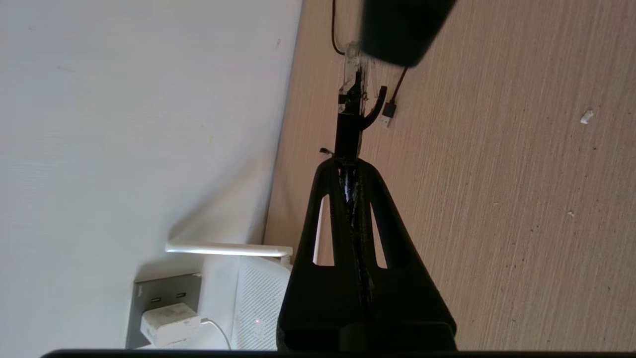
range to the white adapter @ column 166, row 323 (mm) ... 378
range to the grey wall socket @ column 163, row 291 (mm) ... 410
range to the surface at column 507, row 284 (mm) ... 294
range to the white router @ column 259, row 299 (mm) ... 459
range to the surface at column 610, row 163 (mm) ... 251
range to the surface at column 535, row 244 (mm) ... 281
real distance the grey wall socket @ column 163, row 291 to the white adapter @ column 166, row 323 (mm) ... 46
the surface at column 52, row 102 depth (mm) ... 312
